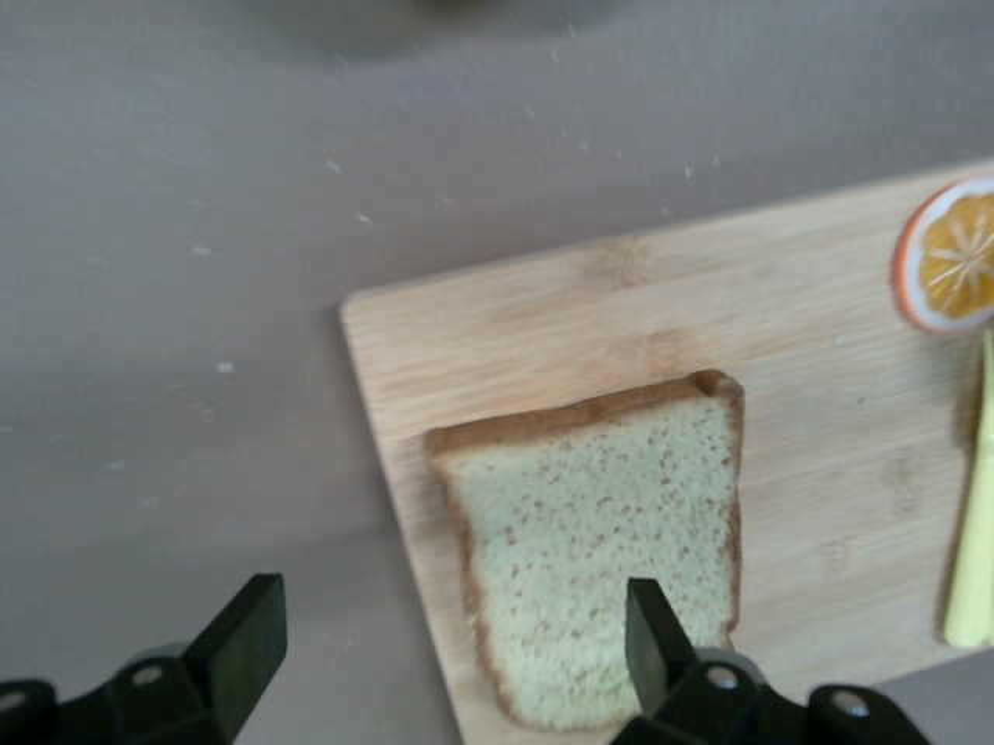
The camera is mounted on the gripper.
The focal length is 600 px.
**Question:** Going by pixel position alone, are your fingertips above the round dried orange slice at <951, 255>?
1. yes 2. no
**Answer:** 2

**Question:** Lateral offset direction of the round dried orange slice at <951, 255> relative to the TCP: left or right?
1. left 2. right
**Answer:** 2

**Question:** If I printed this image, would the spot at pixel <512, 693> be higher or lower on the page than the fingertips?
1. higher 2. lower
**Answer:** 2

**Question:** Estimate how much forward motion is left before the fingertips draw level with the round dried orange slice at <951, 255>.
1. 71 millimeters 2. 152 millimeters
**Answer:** 1

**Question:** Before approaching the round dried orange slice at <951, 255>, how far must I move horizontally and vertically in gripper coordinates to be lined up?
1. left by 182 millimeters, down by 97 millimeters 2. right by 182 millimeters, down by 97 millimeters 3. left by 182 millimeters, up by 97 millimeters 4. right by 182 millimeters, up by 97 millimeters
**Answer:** 4

